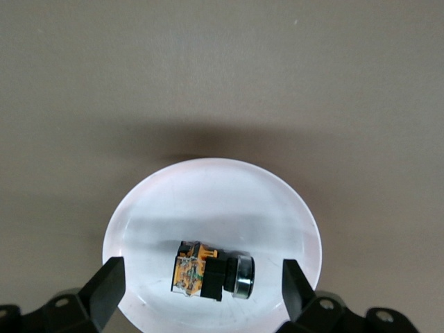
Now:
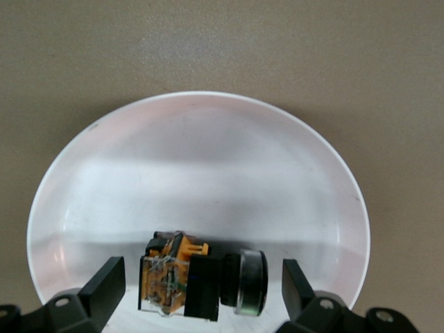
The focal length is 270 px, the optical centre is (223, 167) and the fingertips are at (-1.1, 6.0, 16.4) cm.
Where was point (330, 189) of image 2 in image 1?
[298, 218]
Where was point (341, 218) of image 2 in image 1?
[305, 237]
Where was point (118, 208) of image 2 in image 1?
[159, 224]
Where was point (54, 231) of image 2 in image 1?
[117, 238]
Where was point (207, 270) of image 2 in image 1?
[216, 267]
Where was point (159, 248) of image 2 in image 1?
[186, 252]
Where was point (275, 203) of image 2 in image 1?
[262, 225]
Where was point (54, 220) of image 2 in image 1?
[118, 231]
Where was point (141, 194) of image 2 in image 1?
[174, 216]
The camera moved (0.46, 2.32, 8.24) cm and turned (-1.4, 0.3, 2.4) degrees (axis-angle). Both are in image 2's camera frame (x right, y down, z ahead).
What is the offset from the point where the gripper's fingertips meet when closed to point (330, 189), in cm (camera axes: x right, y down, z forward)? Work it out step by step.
In image 1: (298, 218)
Lens distortion: small
With the camera's turn undone = (298, 218) rotated by (1.4, -0.3, -2.4) degrees = (298, 208)
Shift in x = 298 - 330 = -32 px
Pixels from centre = 298 - 223 = 75 px
Depth = (focal length · move right - pixels from centre · move ahead) / shift = (270 · 0.46 - 75 · 8.24) / (-32) = (124.2 - 618) / (-32) = -493.8 / (-32) = 15.4 cm
Right of the camera = (x - centre x) · depth / focal length = (330 - 223) · 15.4 / 270 = 6.1 cm
Down from the camera = (y - centre y) · depth / focal length = (189 - 167) · 15.4 / 270 = 1.3 cm
Offset = (right, down, depth) - fingertips = (6.1, 1.3, 15.4) - (-1.1, 6.0, 16.4) = (7.2, -4.7, -1.0) cm
Between the fingers? no
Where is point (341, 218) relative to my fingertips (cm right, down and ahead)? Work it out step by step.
In image 1: (305, 237)
Lens distortion: small
With the camera's turn undone = (305, 237) rotated by (1.4, -0.3, -2.4) degrees = (306, 226)
Shift in x = 306 - 341 = -35 px
Pixels from centre = 306 - 223 = 83 px
Depth = (focal length · move right - pixels from centre · move ahead) / shift = (270 · 0.46 - 83 · 8.24) / (-35) = (124.2 - 683.92) / (-35) = -559.72 / (-35) = 16.0 cm
Right of the camera = (x - centre x) · depth / focal length = (341 - 223) · 16.0 / 270 = 7.0 cm
Down from the camera = (y - centre y) · depth / focal length = (218 - 167) · 16.0 / 270 = 3.0 cm
Offset = (right, down, depth) - fingertips = (7.0, 3.0, 16.0) - (-1.1, 6.0, 16.4) = (8.1, -3.0, -0.4) cm
Between the fingers? no
